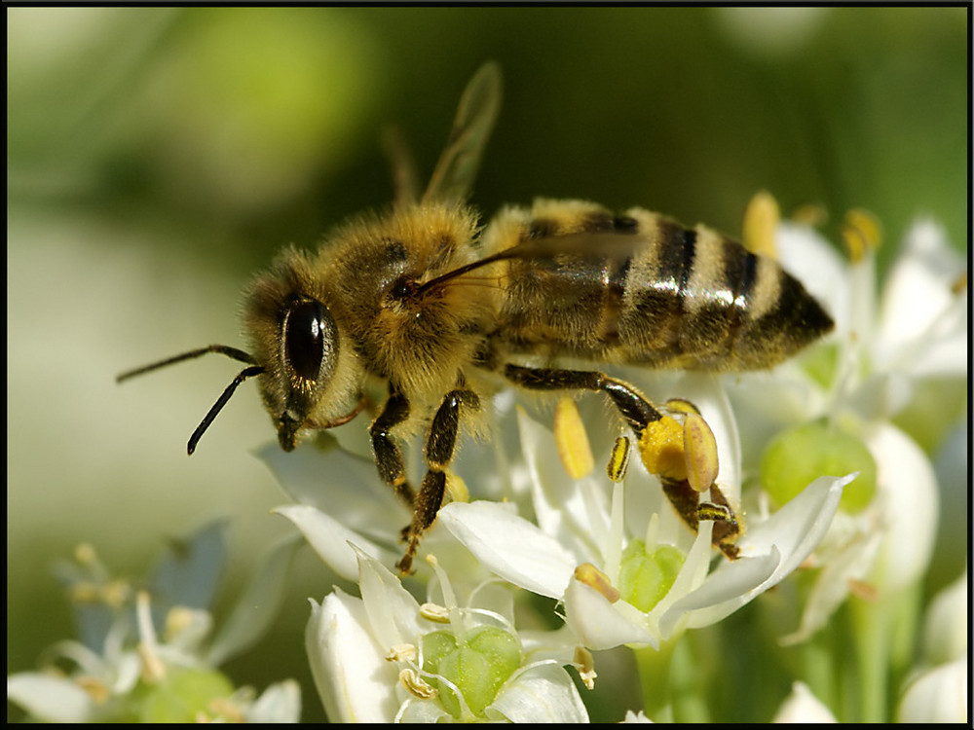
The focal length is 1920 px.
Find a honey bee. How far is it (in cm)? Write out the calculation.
Pixel: (498, 315)
Edge pixels: (118, 379), (805, 291)
Apparent span = √((805 - 118)² + (379 - 291)²) = 693 px
Actual span ≈ 1.5 cm
Depth = focal length × actual span / apparent span = 1920 × 1.5 / 693 = 4.2 cm
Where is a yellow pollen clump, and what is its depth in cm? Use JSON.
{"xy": [663, 449], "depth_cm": 3.8}
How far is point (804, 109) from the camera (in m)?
0.059
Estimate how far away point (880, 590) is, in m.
0.041
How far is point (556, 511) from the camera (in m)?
0.040
